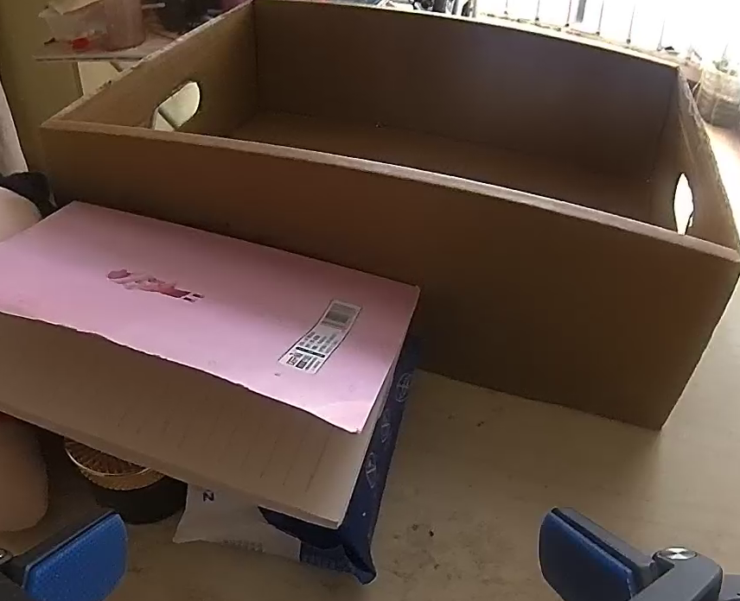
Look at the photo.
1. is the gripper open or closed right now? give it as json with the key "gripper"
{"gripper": "open"}
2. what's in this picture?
an open cardboard box with handle holes sits on a pale surface, with a pink-covered notebook resting on a dark blue package in front of it.
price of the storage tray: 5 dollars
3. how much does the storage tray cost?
the storage tray costs 5 dollars.
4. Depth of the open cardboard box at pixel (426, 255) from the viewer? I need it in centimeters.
around 29.4 cm
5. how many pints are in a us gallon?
there are 8 pints in a us gallon.
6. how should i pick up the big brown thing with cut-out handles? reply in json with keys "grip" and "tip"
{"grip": "use the handle holes on both ends", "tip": "lift it evenly and keep it level"}
